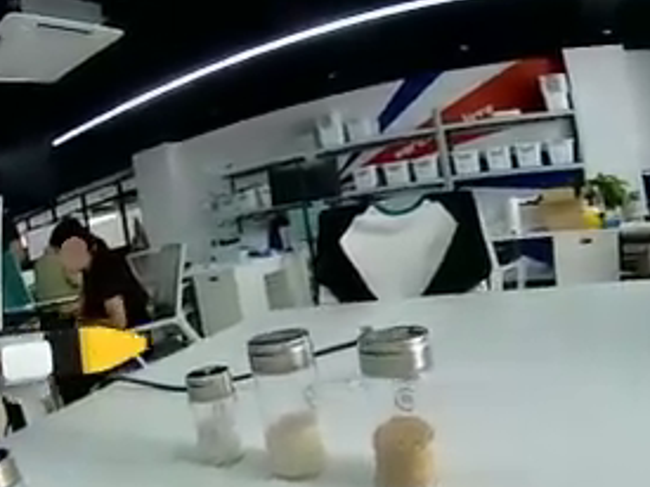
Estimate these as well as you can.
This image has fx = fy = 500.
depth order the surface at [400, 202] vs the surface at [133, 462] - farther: The surface at [400, 202]
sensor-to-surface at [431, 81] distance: 5.09 m
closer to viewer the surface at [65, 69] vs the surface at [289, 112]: The surface at [65, 69]
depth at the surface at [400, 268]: 1.29 m
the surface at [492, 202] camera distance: 4.71 m
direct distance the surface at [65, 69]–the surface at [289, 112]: 2.85 m
